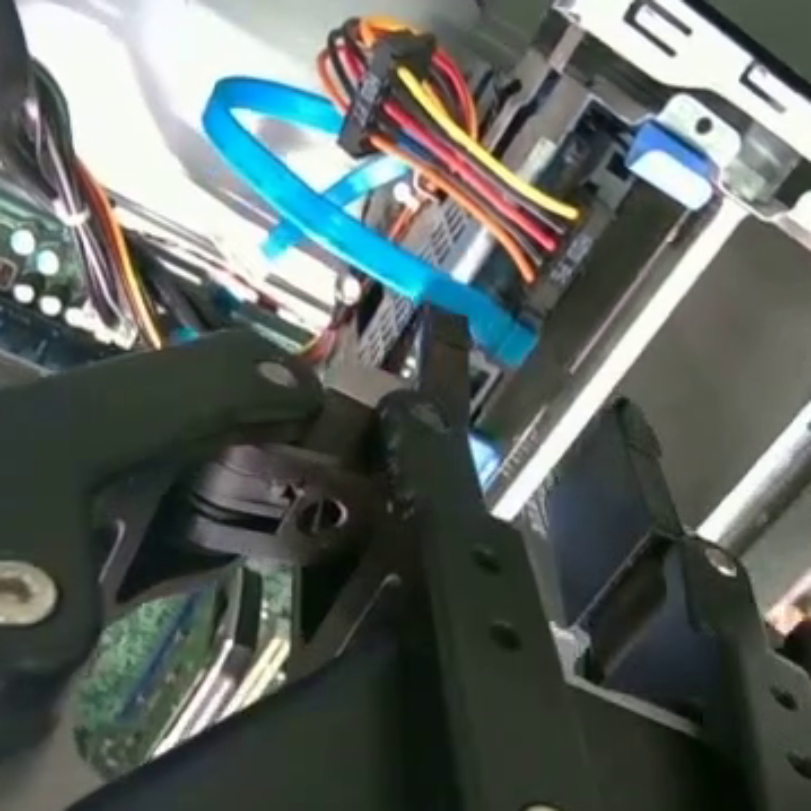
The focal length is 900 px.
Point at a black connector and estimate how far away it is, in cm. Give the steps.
Location: (400, 50)
Edge pixels: (353, 154), (412, 35)
Span in the image = √((412 − 353)² + (154 − 35)²) = 133 px
Physical span ≈ 2.5 cm
Depth = focal length × physical span / span in the image = 900 × 2.5 / 133 = 16.9 cm
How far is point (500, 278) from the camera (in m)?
0.190
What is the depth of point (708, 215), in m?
0.184
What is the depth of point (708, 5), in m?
0.146
